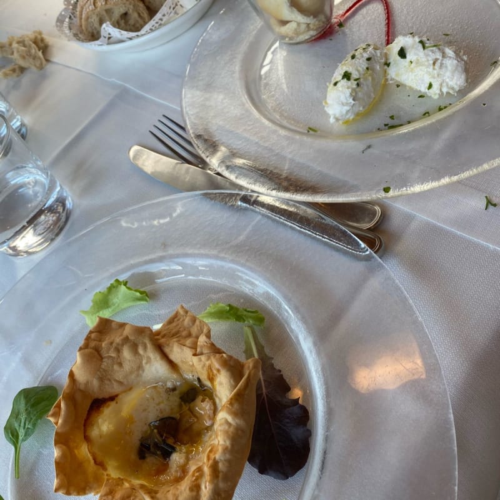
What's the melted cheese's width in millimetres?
63 mm
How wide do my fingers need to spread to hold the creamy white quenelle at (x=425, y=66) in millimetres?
38 mm
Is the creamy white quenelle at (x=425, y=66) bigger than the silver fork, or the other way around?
The silver fork
